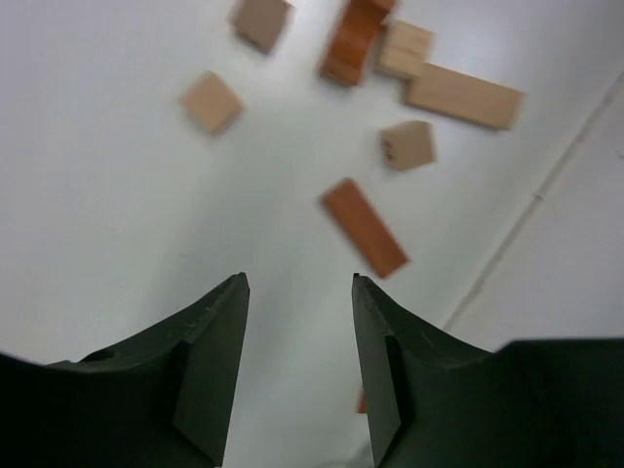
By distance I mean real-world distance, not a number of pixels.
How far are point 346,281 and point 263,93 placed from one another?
0.17 metres

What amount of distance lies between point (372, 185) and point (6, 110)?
0.891 feet

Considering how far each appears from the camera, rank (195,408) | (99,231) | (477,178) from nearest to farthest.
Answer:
(195,408)
(99,231)
(477,178)

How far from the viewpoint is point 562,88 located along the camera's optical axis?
30.5cm

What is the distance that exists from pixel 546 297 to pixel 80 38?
44.2 cm

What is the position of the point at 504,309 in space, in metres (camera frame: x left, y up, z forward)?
(-0.182, -0.072, 0.366)

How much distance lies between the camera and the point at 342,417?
0.39 metres

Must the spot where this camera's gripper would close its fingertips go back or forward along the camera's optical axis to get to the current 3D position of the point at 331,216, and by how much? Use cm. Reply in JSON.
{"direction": "forward", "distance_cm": 16.6}

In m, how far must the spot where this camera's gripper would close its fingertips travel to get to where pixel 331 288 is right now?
0.19

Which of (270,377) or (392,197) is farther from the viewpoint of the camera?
(270,377)

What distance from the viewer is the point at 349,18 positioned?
0.27 metres

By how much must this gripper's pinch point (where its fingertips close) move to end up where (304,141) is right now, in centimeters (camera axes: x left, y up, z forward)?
(0.2, 9.0, 14.6)

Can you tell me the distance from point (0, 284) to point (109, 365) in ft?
1.07

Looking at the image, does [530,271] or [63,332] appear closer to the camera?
[63,332]

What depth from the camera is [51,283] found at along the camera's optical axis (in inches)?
12.13

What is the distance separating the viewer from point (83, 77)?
10.35 inches

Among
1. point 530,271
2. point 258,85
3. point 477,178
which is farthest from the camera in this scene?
point 530,271

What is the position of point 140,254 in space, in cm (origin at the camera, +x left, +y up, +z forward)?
(14.2, -1.7, 31.0)

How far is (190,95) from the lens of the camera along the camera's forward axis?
0.27m

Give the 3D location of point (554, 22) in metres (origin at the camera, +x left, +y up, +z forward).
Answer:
(-0.182, 0.161, 0.288)

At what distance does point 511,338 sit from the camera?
37.8 cm

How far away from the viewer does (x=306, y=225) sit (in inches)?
12.53

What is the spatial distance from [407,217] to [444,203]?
0.112 feet

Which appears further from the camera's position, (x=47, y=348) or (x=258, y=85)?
(x=47, y=348)

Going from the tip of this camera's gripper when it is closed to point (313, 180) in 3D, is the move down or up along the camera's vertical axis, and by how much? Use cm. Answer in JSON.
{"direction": "up", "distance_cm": 6.1}

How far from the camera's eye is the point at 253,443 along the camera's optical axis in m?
0.39

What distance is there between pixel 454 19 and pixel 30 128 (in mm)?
317
